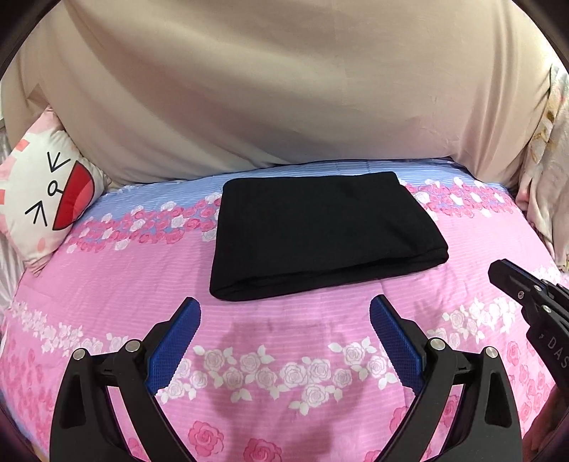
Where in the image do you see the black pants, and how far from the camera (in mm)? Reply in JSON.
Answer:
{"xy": [320, 234], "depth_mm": 264}

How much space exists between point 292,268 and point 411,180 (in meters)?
0.36

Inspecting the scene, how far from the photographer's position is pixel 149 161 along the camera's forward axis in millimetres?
412

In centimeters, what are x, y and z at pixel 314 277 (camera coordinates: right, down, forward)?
(3.2, 4.5, 24.5)

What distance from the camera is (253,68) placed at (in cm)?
24.5

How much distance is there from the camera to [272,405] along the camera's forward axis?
0.529 ft

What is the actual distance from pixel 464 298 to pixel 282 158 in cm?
41.5

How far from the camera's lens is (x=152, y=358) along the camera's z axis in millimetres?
61

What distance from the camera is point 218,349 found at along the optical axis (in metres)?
0.20

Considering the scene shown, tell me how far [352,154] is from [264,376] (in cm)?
41.3

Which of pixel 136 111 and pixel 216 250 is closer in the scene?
pixel 216 250

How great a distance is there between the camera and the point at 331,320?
0.23 meters

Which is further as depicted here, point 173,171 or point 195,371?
point 173,171

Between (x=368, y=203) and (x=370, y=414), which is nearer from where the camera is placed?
(x=370, y=414)

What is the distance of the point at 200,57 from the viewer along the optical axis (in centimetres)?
22.1

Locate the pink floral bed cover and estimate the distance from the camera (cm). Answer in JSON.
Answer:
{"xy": [285, 355], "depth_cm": 19.9}

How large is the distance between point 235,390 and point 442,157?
2.088 ft

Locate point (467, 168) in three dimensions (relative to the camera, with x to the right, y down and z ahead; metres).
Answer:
(0.486, -0.185, 0.415)

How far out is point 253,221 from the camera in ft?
0.94

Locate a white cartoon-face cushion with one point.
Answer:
[46,199]
